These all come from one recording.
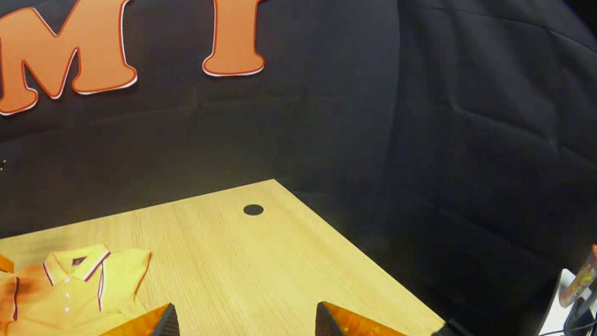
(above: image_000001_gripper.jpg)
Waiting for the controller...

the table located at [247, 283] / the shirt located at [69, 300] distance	356 millimeters
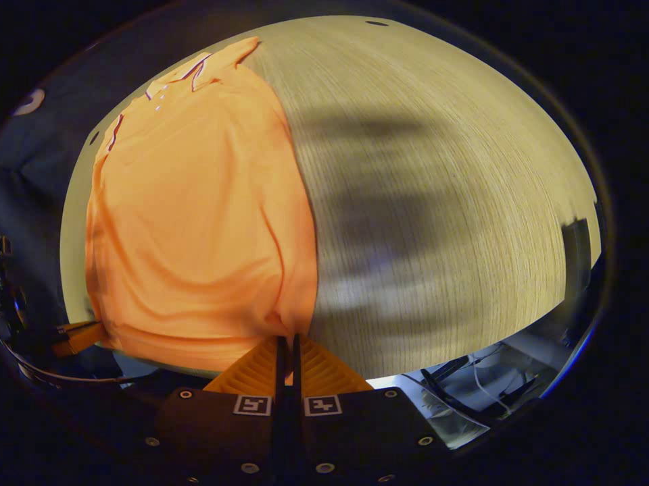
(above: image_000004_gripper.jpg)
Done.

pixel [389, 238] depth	138 millimeters
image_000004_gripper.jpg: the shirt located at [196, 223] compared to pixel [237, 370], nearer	Pixel [237, 370]
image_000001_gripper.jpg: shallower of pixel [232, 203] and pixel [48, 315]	Pixel [48, 315]
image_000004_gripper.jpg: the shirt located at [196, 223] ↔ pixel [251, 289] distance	78 millimeters
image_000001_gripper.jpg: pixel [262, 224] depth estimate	638 millimeters
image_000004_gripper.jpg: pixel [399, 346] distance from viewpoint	131 millimeters
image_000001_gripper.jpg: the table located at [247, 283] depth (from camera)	445 millimeters
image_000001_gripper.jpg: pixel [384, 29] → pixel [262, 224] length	723 millimeters
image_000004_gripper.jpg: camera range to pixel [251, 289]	141 millimeters
